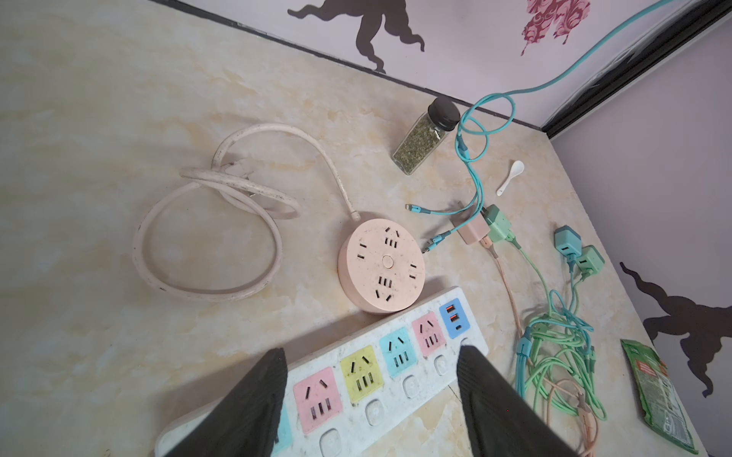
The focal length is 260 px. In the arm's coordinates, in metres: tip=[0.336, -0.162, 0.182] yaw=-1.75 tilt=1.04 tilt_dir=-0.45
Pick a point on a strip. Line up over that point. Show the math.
Strip: at (412, 385)
Where the gripper would land: (296, 369)
Error right in the picture ≈ 0.111 m
Error up in the picture ≈ -0.012 m
Picture right, in the arm's axes = (cos(yaw), sin(yaw)) = (cos(-1.75), sin(-1.75)) = (-0.178, -0.984)
Picture up, in the arm's axes = (-sin(yaw), cos(yaw)) = (0.984, -0.178)
Move = error right × picture right + error up × picture up = 0.111 × (-0.178, -0.984) + (-0.012) × (0.984, -0.178) = (-0.032, -0.107) m
New position = tip + move = (0.336, -0.162) + (-0.032, -0.107) = (0.304, -0.269) m
Length of the move = √((-0.032)² + (-0.107)²) = 0.112 m
Lined up before the move (within 0.02 m)? 0.112 ≥ 0.02, so no
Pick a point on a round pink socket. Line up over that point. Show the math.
Round pink socket: at (382, 265)
Where the gripper would land: (296, 369)
Error right in the picture ≈ 0.082 m
Error up in the picture ≈ 0.095 m
Picture right, in the arm's axes = (cos(yaw), sin(yaw)) = (cos(-1.75), sin(-1.75)) = (-0.178, -0.984)
Picture up, in the arm's axes = (-sin(yaw), cos(yaw)) = (0.984, -0.178)
Move = error right × picture right + error up × picture up = 0.082 × (-0.178, -0.984) + 0.095 × (0.984, -0.178) = (0.079, -0.098) m
New position = tip + move = (0.336, -0.162) + (0.079, -0.098) = (0.415, -0.260) m
Length of the move = √(0.079² + (-0.098)²) = 0.126 m
Lined up before the move (within 0.02 m)? 0.126 ≥ 0.02, so no
